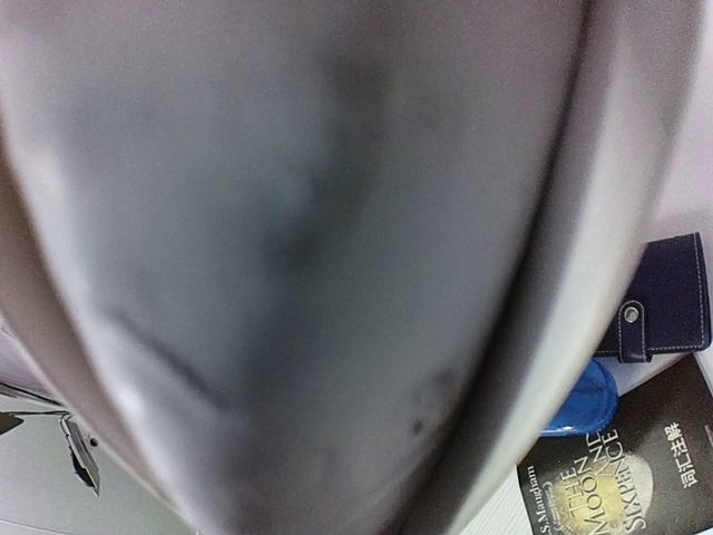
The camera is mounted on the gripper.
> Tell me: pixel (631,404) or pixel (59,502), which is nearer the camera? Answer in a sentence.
Of pixel (631,404) and pixel (59,502), the shallower in depth is pixel (631,404).
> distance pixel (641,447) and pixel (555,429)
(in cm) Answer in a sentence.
From pixel (641,447) to pixel (555,429) it is 6.3 cm.
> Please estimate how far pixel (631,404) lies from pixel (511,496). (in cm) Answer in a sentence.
The direct distance between pixel (631,404) and pixel (511,496) works out to 11.9 cm.
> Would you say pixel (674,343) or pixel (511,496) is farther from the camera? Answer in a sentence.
Of pixel (674,343) and pixel (511,496), the one farther from the camera is pixel (511,496).
